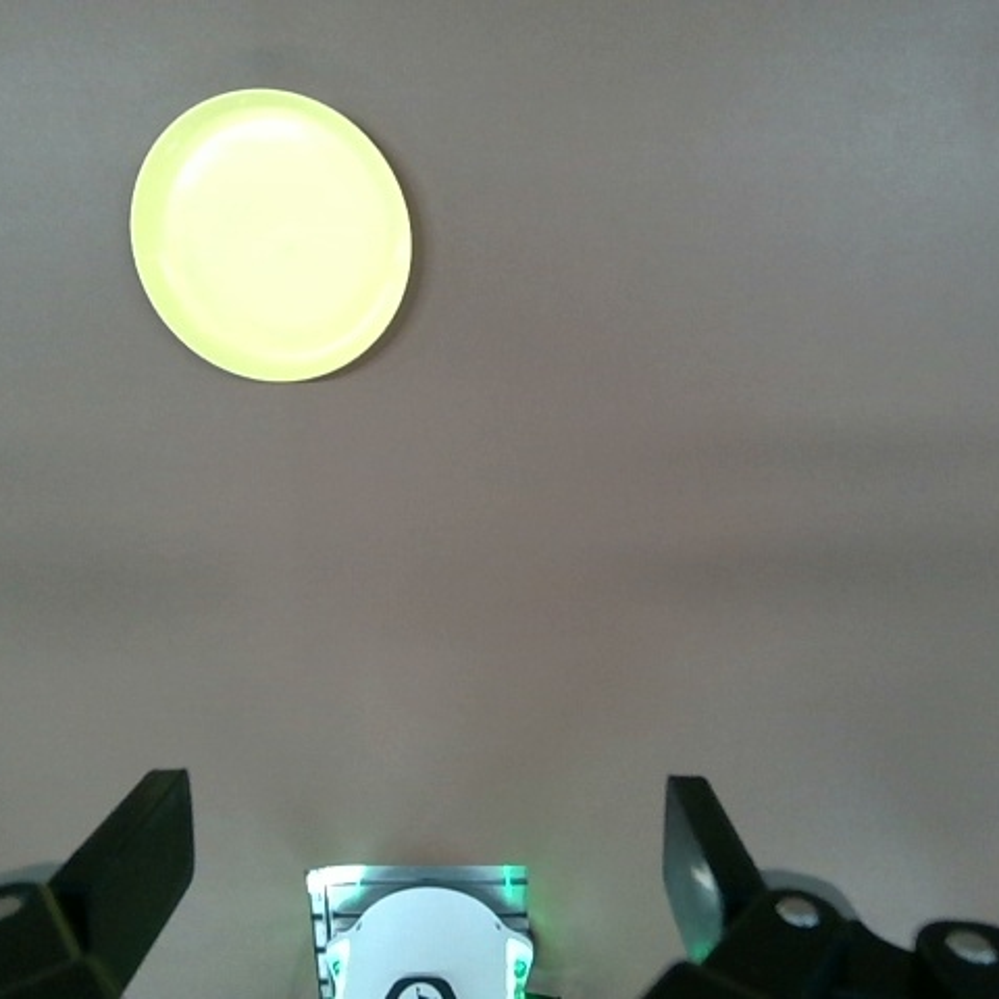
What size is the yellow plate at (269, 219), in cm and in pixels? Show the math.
Actual span ≈ 18.7 cm
Opposite edges: (271, 90), (271, 379)
Span in pixels = 379 − 90 = 289 px
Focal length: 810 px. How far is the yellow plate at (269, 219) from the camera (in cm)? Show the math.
Distance from the camera = focal length × actual span ÷ span in pixels = 810 × 18.7 ÷ 289 = 52.4 cm
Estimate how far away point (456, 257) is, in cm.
55.6
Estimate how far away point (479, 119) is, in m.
0.528
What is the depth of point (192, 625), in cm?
64.1
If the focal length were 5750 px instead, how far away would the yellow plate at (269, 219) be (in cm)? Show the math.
Distance from the camera = focal length × actual span ÷ span in pixels = 5750 × 18.7 ÷ 289 = 372.1 cm
